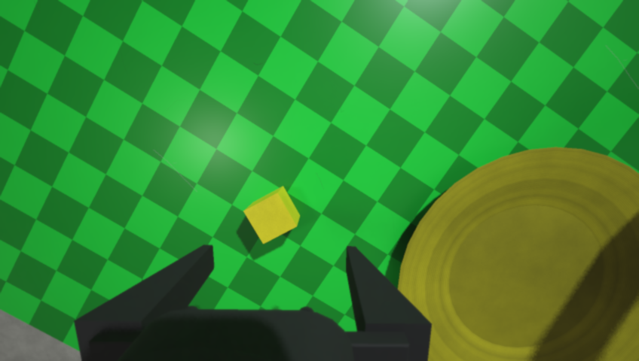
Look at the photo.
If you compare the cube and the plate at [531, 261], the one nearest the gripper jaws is the cube.
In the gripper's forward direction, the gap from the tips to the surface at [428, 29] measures 0.124 meters.
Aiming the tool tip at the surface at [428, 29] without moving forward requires 0.118 meters right and 0.153 meters up.
